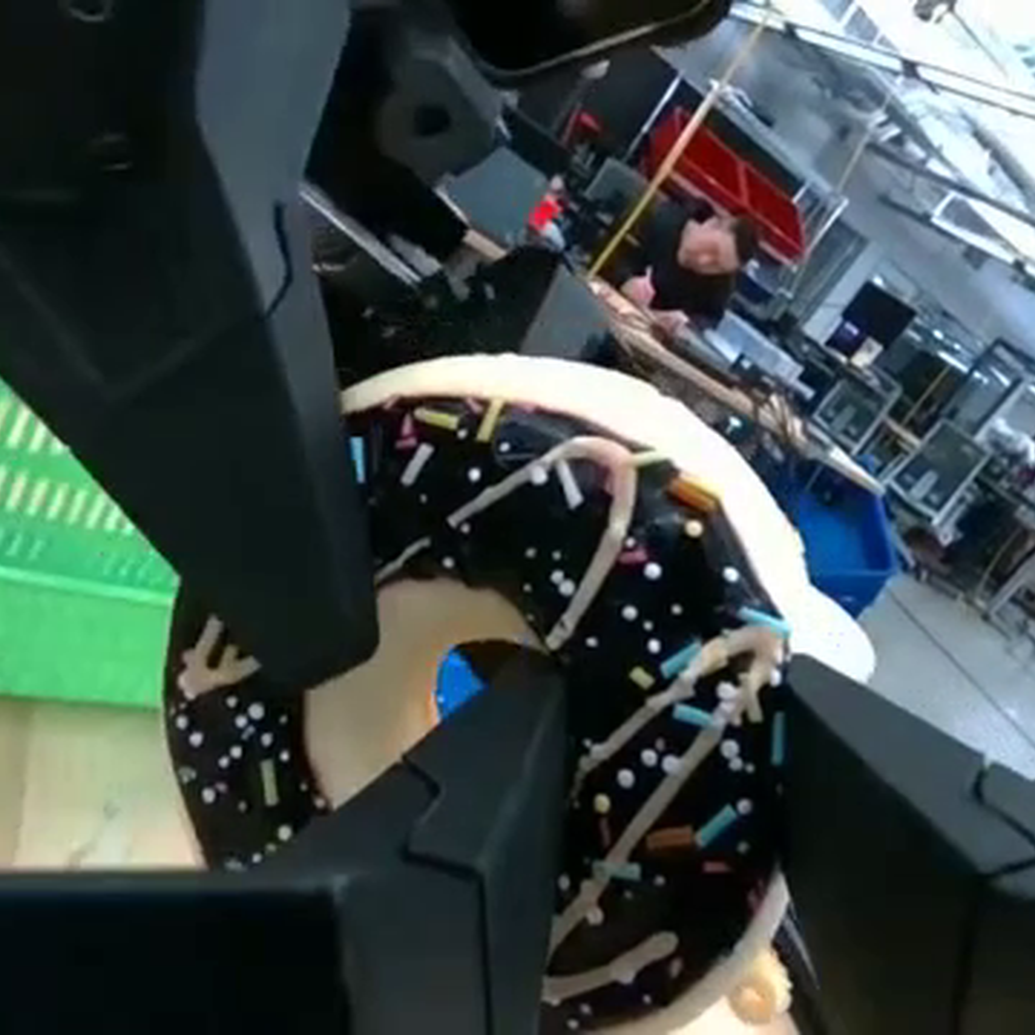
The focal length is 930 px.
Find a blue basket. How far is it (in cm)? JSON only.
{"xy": [846, 533], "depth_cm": 314.2}
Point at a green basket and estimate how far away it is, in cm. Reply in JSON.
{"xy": [10, 576], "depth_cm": 24.8}
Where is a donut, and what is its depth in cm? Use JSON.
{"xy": [579, 530], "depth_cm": 9.4}
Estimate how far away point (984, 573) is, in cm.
540.3
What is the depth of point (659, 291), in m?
2.751
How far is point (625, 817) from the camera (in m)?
0.092
